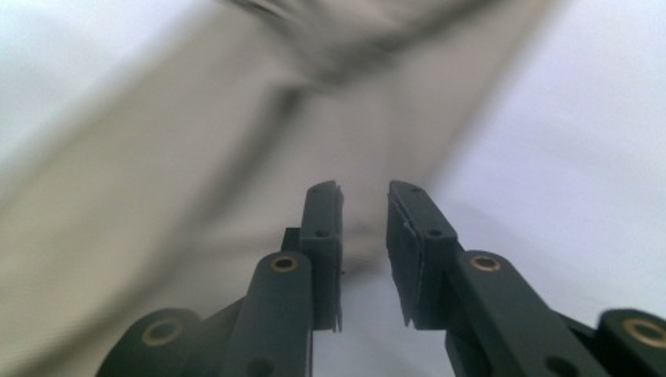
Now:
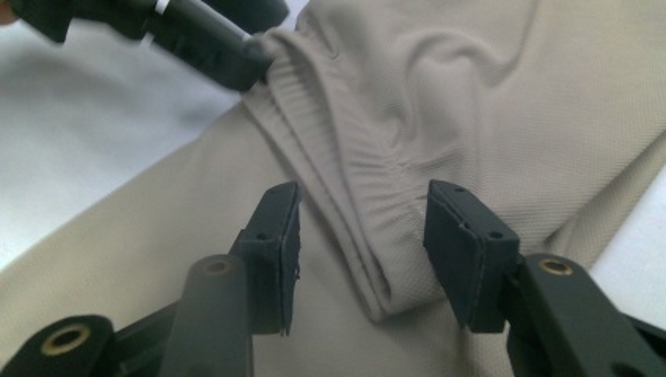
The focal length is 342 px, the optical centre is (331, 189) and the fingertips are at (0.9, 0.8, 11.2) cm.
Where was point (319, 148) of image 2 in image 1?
[313, 16]
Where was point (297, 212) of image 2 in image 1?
[319, 31]
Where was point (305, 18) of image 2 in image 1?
out of view
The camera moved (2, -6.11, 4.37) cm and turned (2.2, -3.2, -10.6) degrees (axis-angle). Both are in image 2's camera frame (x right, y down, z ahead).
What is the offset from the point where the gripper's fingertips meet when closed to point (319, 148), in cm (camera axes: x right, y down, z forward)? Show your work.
Match in image 1: (313, 16)
Lens distortion: small
With the camera's turn undone = (313, 16) rotated by (-2.2, 3.2, 10.6) degrees = (363, 33)
Disparity in y = 33 − 148 = -115 px
Pixels from centre = 33 − 189 = -156 px
Depth = (focal length × move down − pixels from centre × move ahead) / disparity = (342 × (-6.11) − (-156) × 4.37) / (-115) = (-2089.62 − (-681.72)) / (-115) = -1407.9 / (-115) = 12.2 cm
Right of the camera = (x − centre x) × depth / focal length = (319 − 331) × 12.2 / 342 = -0.4 cm
Down from the camera = (y − centre y) × depth / focal length = (148 − 189) × 12.2 / 342 = -1.5 cm
Offset = (right, down, depth) − fingertips = (-0.4, -1.5, 12.2) − (0.9, 0.8, 11.2) = (-1.3, -2.3, 1.0) cm
Between the fingers? no
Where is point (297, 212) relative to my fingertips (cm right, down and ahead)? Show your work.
Match in image 1: (319, 31)
Lens distortion: small
With the camera's turn undone = (319, 31) rotated by (-2.2, 3.2, 10.6) degrees = (366, 49)
Disparity in y = 49 − 212 = -163 px
Pixels from centre = 49 − 189 = -140 px
Depth = (focal length × move down − pixels from centre × move ahead) / disparity = (342 × (-6.11) − (-140) × 4.37) / (-163) = (-2089.62 − (-611.8)) / (-163) = -1477.82 / (-163) = 9.1 cm
Right of the camera = (x − centre x) × depth / focal length = (297 − 331) × 9.1 / 342 = -0.9 cm
Down from the camera = (y − centre y) × depth / focal length = (212 − 189) × 9.1 / 342 = 0.6 cm
Offset = (right, down, depth) − fingertips = (-0.9, 0.6, 9.1) − (0.9, 0.8, 11.2) = (-1.8, -0.2, -2.1) cm
Between the fingers? yes
